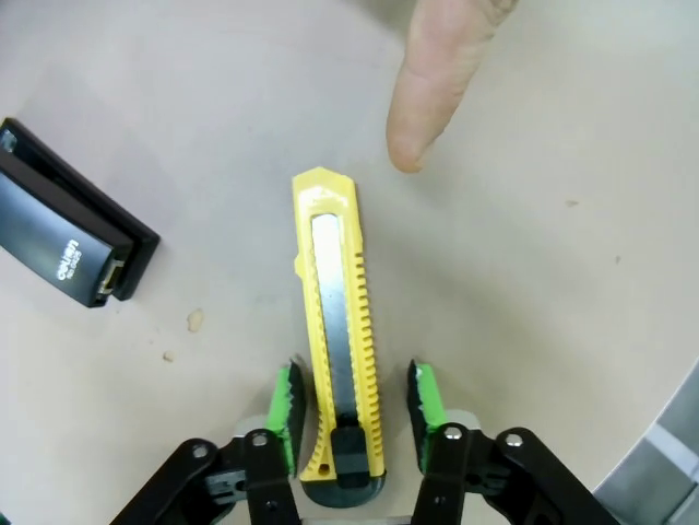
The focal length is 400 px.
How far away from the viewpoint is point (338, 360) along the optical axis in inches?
5.94

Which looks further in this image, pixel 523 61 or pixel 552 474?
pixel 523 61

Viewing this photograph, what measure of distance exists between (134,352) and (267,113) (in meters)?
0.120

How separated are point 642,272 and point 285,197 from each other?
16.4 cm

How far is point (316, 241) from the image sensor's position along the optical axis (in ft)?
0.475

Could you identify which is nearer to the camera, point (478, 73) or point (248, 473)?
point (248, 473)

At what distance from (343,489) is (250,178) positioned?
136mm

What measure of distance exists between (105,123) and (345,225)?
118 mm

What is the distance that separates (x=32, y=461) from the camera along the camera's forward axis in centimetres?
17.8

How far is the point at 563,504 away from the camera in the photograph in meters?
0.072

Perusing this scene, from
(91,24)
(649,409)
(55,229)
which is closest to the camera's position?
(55,229)

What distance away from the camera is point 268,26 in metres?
0.138

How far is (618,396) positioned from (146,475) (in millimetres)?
248

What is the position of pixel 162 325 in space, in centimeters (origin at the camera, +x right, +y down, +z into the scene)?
(-8.2, 2.3, 15.9)

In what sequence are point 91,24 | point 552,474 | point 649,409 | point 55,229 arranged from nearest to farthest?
point 552,474 < point 55,229 < point 91,24 < point 649,409

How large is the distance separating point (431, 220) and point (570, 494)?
4.21 inches

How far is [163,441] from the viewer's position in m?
0.169

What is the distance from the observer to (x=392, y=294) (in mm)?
154

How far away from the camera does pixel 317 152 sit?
0.146m

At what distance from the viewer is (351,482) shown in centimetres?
15.3

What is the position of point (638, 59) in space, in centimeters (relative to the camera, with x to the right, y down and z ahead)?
(13.8, -10.1, 13.4)

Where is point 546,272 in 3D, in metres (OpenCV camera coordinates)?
(0.081, 0.001, 0.152)

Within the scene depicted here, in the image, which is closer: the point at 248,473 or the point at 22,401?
the point at 248,473
